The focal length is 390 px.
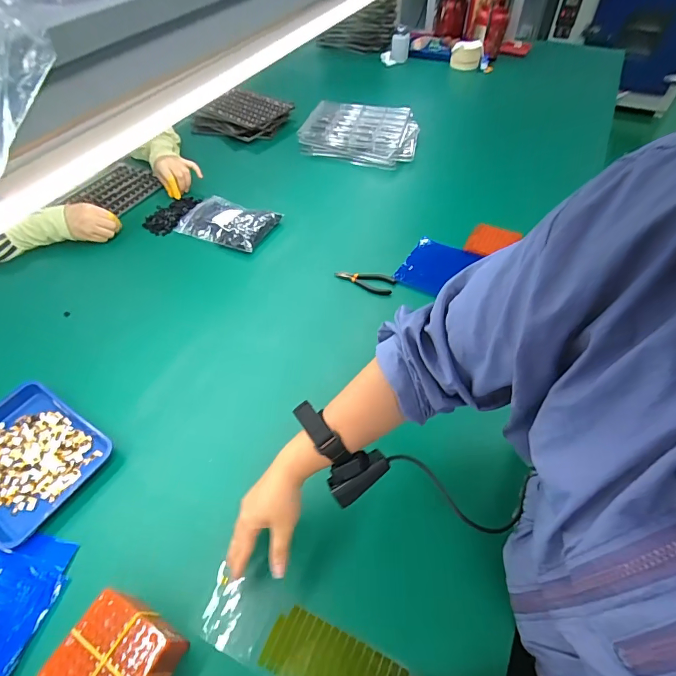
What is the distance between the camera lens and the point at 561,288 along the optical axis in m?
0.222

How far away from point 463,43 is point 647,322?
1.528m

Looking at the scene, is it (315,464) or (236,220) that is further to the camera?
(236,220)

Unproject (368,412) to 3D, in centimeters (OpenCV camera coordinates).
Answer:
(3.1, 7.8, 41.2)

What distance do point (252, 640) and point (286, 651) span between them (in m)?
0.039

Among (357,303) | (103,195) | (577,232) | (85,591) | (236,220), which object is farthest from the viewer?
(103,195)

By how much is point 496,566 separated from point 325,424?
283 mm

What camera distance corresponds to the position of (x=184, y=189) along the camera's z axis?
91.8 centimetres

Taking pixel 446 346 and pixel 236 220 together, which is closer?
pixel 446 346

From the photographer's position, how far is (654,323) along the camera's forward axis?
0.670 feet

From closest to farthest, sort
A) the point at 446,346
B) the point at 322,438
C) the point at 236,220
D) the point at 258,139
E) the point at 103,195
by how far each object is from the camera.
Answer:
the point at 446,346
the point at 322,438
the point at 236,220
the point at 103,195
the point at 258,139

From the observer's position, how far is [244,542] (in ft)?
1.386

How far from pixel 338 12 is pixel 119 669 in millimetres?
733

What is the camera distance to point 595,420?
24.1cm

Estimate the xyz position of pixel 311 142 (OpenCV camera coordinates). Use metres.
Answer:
(-0.069, -0.502, 1.029)

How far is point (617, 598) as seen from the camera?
21.8 cm

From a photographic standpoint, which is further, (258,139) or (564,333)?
(258,139)

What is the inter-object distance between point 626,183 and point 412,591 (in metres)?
0.474

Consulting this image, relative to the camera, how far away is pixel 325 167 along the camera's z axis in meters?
1.037

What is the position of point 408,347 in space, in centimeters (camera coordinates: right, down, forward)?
(6.5, 0.9, 36.8)

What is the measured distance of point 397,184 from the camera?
1.083m

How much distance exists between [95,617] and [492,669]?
1.337 ft

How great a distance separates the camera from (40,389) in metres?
0.611
